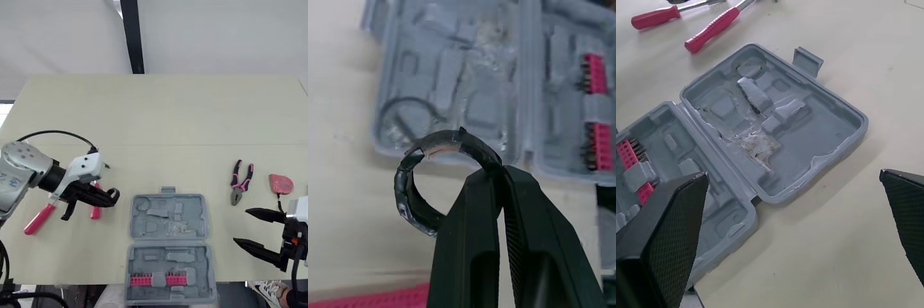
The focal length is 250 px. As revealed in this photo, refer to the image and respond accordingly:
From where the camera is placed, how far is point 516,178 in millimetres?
79

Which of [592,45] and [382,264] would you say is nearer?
[382,264]

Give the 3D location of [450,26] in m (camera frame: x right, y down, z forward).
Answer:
(-0.010, -0.110, 0.217)

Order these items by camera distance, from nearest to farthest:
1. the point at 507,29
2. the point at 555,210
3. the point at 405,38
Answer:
the point at 555,210 < the point at 405,38 < the point at 507,29

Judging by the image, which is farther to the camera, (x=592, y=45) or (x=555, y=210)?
(x=592, y=45)

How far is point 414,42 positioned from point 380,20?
39 millimetres

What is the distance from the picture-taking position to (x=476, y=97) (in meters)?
0.21

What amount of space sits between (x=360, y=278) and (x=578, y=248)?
167 mm

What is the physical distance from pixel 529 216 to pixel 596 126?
0.650 ft

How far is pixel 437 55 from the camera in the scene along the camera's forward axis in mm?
210

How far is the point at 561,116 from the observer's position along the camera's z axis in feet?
0.72

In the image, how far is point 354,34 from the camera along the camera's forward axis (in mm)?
212

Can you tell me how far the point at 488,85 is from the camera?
0.22 m

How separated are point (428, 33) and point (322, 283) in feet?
0.67

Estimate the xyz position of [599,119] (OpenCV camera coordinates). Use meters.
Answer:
(0.129, -0.033, 0.228)

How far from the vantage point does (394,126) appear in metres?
0.19

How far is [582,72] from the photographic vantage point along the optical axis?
0.23 m

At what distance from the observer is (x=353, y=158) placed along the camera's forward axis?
7.58 inches

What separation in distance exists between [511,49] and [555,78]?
4.8 cm

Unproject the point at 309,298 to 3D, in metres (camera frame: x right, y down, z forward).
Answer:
(-0.101, 0.095, 0.171)

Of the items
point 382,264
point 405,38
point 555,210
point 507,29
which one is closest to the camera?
point 555,210

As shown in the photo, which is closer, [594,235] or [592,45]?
[594,235]

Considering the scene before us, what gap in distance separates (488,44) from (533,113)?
0.07 metres
